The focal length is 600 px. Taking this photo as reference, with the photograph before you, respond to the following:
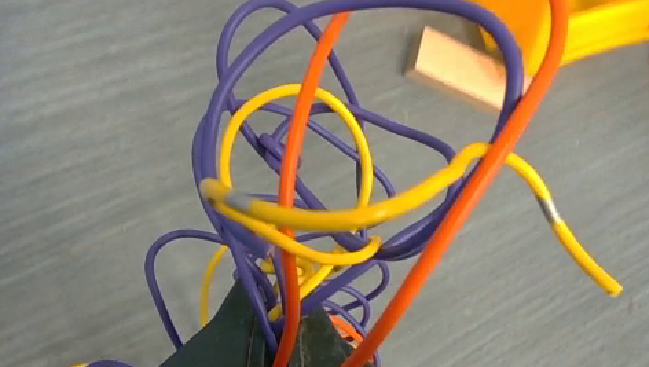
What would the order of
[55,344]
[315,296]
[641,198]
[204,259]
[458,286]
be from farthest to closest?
[641,198]
[458,286]
[204,259]
[55,344]
[315,296]

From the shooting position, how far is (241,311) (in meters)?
0.113

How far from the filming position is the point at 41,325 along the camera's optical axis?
23.8 cm

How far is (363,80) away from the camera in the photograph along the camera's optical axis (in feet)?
1.052

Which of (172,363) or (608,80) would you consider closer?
(172,363)

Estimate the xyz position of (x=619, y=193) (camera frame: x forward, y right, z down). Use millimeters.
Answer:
(380, 184, 7)

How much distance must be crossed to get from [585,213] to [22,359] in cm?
31.5

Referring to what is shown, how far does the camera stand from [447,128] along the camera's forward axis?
336 mm

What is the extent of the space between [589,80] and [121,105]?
286 mm

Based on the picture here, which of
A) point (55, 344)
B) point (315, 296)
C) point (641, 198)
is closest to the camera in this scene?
point (315, 296)

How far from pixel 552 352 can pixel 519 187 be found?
0.095 m

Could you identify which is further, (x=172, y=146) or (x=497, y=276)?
(x=497, y=276)

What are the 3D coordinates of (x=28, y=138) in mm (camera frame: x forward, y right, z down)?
(250, -127, -19)

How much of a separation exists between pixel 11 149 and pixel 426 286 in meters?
0.210

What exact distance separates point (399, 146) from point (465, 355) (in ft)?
0.383

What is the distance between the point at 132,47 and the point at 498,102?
0.197 meters

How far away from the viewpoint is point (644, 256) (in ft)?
1.241

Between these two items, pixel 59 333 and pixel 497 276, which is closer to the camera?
pixel 59 333

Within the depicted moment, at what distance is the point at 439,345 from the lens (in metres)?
0.309

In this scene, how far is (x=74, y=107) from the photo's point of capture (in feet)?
0.852

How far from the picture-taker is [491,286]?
32.9 centimetres

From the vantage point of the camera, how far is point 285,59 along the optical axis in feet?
1.002

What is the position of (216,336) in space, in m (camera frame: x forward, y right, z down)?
(0.100, -0.019, 0.026)
